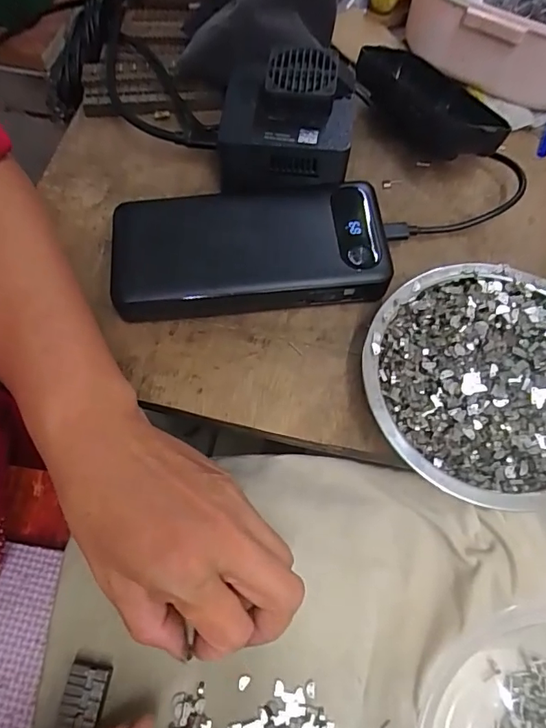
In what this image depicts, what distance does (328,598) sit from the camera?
25.1 cm

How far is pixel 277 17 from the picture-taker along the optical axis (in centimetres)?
32.3

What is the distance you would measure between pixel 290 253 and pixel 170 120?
157 mm

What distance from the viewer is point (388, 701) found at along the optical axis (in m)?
0.242

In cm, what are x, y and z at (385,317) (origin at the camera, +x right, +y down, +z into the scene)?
(5.7, -2.4, 25.9)

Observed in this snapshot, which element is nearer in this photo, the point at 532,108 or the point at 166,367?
the point at 166,367

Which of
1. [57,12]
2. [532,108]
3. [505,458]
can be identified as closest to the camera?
[505,458]

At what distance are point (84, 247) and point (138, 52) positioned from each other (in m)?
0.169

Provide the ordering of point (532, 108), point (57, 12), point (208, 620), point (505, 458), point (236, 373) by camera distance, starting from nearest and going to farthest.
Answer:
point (208, 620), point (505, 458), point (236, 373), point (532, 108), point (57, 12)

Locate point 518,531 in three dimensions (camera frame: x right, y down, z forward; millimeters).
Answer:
(123, 85, 259)

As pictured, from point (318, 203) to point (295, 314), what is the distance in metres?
0.067

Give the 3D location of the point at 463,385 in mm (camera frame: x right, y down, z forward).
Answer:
(91, 10, 247)

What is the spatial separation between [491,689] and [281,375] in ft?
0.597

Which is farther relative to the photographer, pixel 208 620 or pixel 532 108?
pixel 532 108

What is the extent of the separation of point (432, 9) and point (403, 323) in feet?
0.754

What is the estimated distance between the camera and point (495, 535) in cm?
25.8

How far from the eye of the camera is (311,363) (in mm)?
276

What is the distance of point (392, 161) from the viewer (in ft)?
1.097

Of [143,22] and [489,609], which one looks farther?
[143,22]

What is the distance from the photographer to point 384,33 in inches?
15.28

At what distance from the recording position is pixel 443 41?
34.3 cm

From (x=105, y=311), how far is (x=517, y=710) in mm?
291

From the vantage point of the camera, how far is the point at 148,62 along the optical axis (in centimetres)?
35.2
